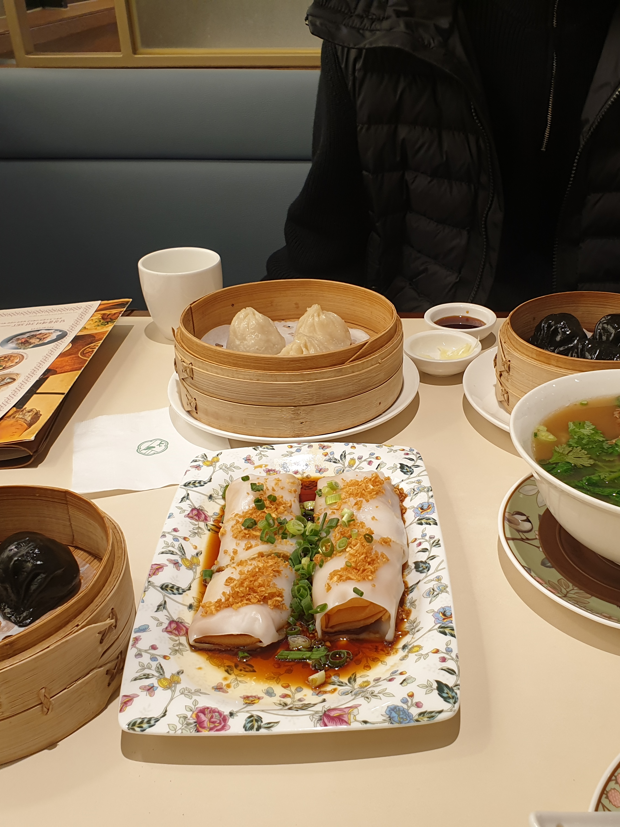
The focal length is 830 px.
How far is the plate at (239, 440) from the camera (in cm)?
75.7
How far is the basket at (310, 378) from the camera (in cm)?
75.0
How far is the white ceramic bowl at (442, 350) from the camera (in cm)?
81.7
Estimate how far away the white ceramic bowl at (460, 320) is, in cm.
88.5
